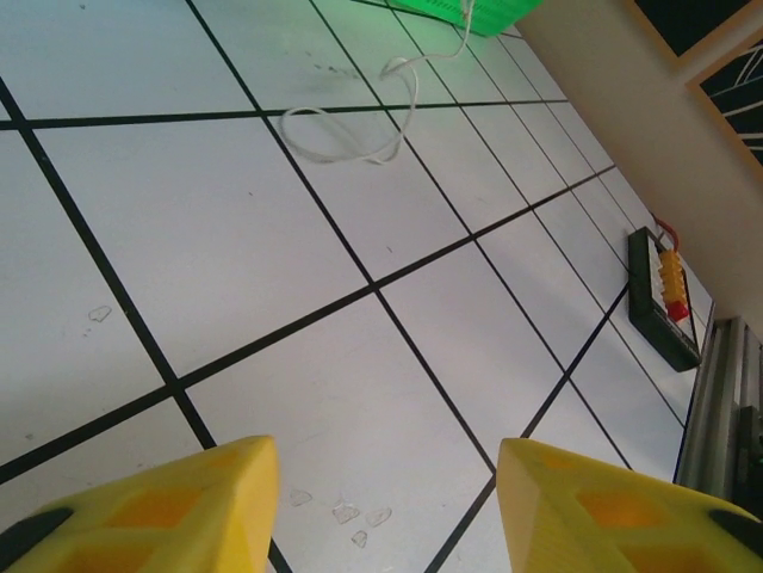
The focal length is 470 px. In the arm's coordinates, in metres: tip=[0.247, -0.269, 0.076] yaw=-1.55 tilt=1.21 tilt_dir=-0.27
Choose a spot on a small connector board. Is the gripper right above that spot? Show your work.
Small connector board: at (671, 337)
Where the gripper would land: (246, 518)
Error right in the image ≈ 0.319 m
Error up in the image ≈ 0.166 m
Image right, in the arm's axes = (cos(yaw), sin(yaw)) = (cos(-1.55), sin(-1.55)) = (0.021, -1.000)
Image up, in the arm's axes = (-sin(yaw), cos(yaw)) = (1.000, 0.021)
Move = error right · image right + error up · image up = 0.319 · (0.021, -1.000) + 0.166 · (1.000, 0.021) = (0.173, -0.316) m
Target = tip + move = (0.247, -0.269) + (0.173, -0.316) = (0.420, -0.585) m
Length of the move = √(0.173² + (-0.316)²) = 0.360 m
Lined up (within 0.02 m)? 0.360 ≥ 0.02, so no
